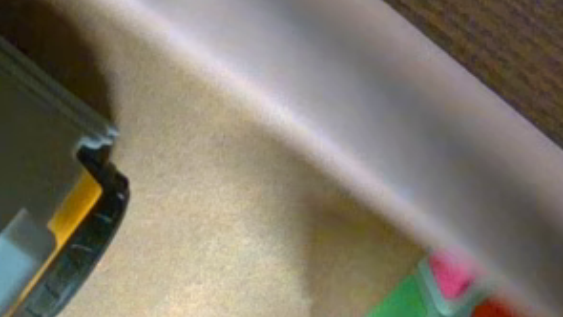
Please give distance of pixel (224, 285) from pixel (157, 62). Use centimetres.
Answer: Approximately 5.2 cm
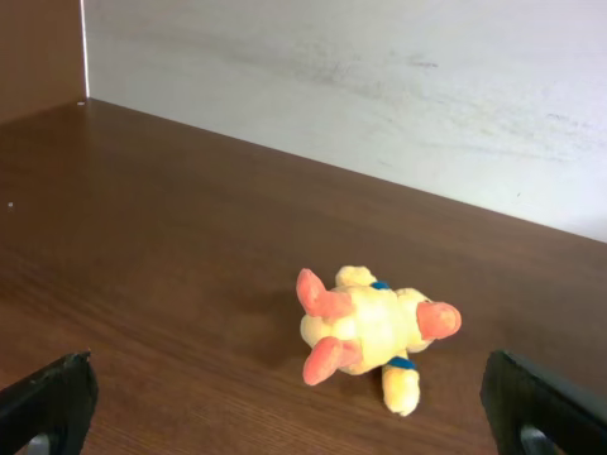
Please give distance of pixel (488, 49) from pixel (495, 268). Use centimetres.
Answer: Approximately 27.1 cm
